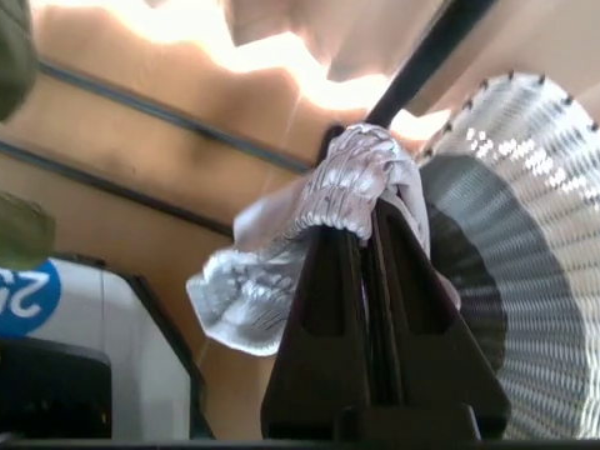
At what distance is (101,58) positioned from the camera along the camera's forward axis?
26.20 inches

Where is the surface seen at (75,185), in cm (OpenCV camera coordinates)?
(-34.7, -6.1, 65.3)

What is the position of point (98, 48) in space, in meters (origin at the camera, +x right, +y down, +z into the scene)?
(-0.320, -0.282, 0.666)

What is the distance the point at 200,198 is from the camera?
67.3 cm

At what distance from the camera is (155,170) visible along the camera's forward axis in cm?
66.8

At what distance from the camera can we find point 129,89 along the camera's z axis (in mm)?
668

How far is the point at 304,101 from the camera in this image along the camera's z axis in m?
0.706

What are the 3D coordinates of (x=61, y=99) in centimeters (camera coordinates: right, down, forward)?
(-36.9, -19.6, 65.4)

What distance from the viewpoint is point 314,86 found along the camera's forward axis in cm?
70.6

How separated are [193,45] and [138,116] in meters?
0.152

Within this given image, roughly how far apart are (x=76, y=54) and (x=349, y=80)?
1.453ft

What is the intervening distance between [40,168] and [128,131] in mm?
139

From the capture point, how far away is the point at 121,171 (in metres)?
0.661

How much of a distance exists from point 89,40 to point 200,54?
17.1 centimetres

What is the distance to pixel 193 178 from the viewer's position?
674 millimetres

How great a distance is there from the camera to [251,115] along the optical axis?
0.692m

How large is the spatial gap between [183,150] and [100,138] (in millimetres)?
126

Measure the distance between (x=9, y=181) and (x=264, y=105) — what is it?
40.7 centimetres
